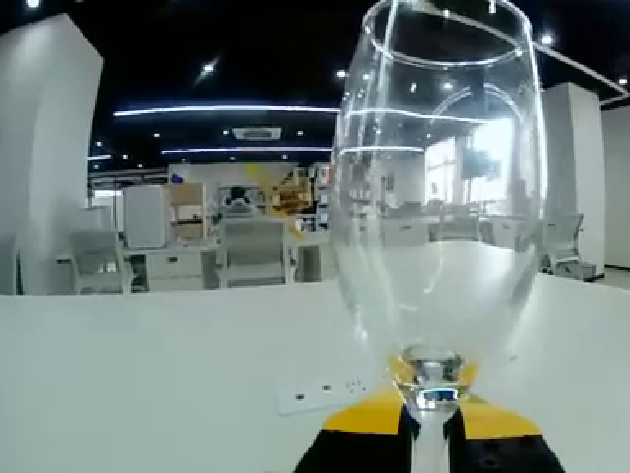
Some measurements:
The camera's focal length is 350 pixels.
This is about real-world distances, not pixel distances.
The distance of the point at <603, 89> from the point at <187, 375> is about 18ft.
The distance between the lens and the point at <599, 169> is 11ft.
The distance from the camera to the point at <303, 85> is 15ft.
Checking the point at <187, 375> against the point at <603, 89>, the farther from the camera turns out to be the point at <603, 89>.
When the point at <180, 2> and the point at <261, 321> are compared by camera distance, the farther is the point at <180, 2>.
